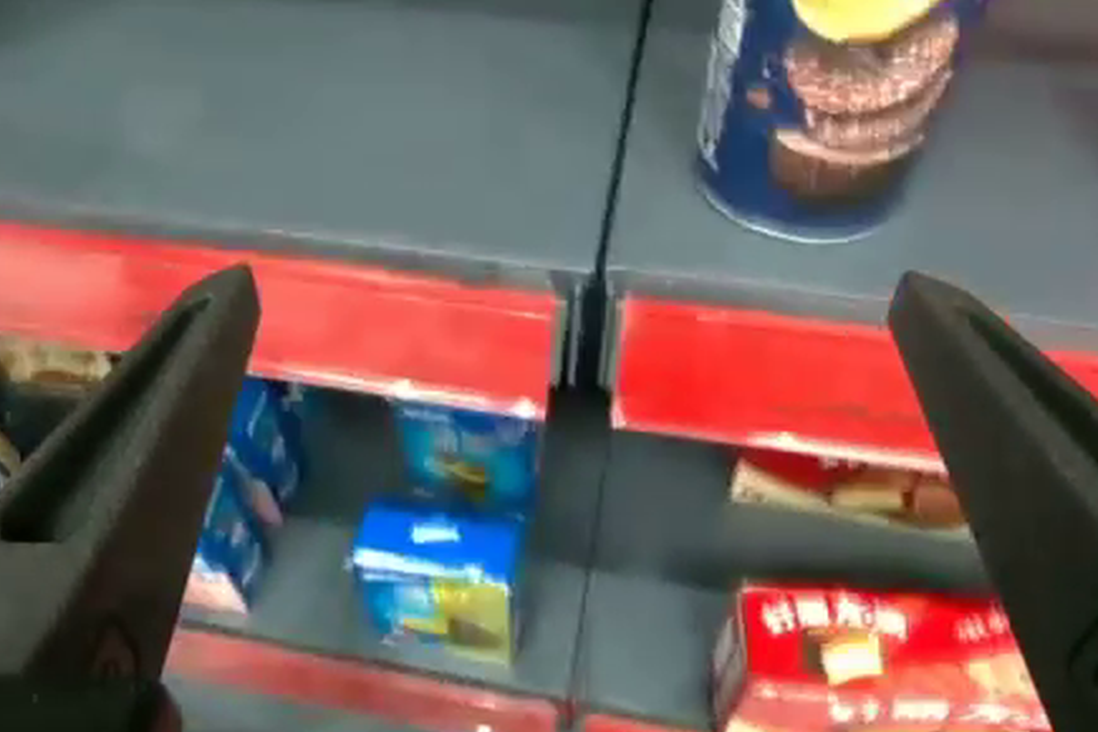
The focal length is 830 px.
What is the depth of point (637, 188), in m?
0.27
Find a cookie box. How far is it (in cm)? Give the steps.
Location: (470, 448)
Edge pixels: (403, 447), (535, 469)
Apparent size = √((535 - 403)² + (469 - 447)²) = 134 px
Physical size ≈ 9.5 cm
Distance from the camera = focal length × physical size / apparent size = 830 × 9.5 / 134 = 58.8 cm
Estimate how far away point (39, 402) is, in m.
0.71
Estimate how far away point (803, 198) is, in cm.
23.7
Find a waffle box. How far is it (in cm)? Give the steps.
Location: (432, 556)
Edge pixels: (354, 571), (515, 591)
Apparent size = √((515 - 354)² + (591 - 571)²) = 162 px
Physical size ≈ 9.7 cm
Distance from the camera = focal length × physical size / apparent size = 830 × 9.7 / 162 = 49.7 cm
